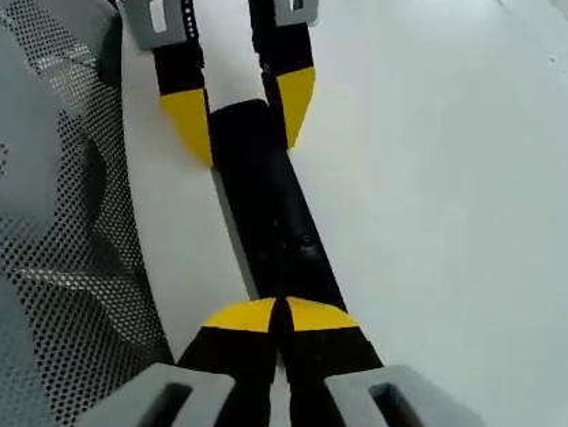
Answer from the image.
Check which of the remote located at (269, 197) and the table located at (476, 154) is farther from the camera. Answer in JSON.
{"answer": "table"}

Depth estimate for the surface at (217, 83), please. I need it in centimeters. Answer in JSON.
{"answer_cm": 17.1}

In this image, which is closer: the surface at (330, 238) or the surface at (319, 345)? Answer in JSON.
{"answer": "surface at (319, 345)"}

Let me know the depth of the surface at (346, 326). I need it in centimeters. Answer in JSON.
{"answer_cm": 8.5}

